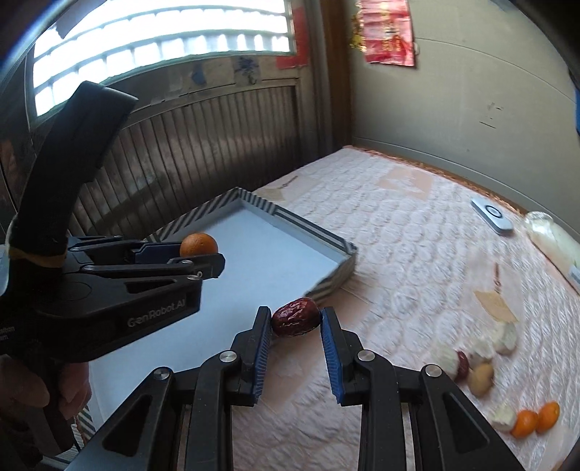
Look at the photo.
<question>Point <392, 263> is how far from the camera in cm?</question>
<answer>24.0 centimetres</answer>
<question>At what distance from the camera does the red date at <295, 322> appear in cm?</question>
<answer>11.2 centimetres</answer>
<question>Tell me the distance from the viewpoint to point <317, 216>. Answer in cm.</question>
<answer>32.0 centimetres</answer>
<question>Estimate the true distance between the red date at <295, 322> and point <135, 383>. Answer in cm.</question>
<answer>18.6 centimetres</answer>
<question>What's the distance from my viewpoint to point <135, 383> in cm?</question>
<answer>15.4 centimetres</answer>
